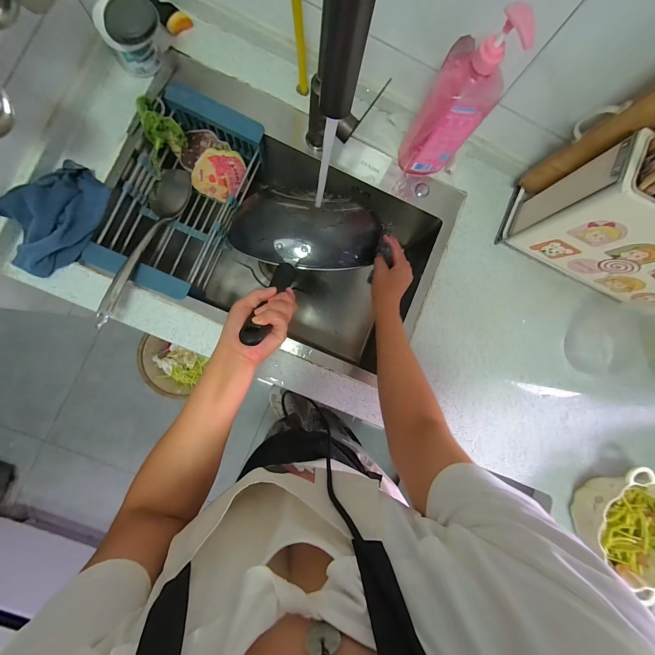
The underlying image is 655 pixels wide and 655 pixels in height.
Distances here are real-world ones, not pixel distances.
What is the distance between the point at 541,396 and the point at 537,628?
1.835ft

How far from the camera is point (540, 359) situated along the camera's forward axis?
23.47 inches

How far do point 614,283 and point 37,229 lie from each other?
103.6cm

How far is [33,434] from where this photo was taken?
1166 millimetres

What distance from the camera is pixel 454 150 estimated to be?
52.1 cm

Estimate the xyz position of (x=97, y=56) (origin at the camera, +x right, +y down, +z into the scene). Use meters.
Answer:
(-0.402, -0.474, 0.492)

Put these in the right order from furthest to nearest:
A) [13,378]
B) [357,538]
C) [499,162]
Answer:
[13,378] → [499,162] → [357,538]

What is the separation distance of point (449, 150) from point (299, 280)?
16.43 inches

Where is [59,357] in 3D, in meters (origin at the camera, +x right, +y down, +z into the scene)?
(-1.168, 0.131, 1.228)

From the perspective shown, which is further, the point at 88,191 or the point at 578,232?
the point at 88,191

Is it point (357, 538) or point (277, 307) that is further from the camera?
point (277, 307)

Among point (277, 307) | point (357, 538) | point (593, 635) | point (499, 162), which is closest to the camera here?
point (593, 635)

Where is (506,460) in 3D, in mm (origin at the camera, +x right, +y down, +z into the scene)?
(366, 271, 576)

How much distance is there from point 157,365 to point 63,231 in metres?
0.641

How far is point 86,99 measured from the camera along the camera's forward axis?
506 mm

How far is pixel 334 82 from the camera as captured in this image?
245mm

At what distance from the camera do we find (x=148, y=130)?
1.647 feet

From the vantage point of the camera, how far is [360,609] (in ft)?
0.564

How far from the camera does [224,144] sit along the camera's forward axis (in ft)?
1.932

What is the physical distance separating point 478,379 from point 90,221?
79.6cm

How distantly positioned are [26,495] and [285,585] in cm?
161.6

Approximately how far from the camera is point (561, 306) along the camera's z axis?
23.92 inches

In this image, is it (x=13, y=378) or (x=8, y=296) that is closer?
(x=8, y=296)
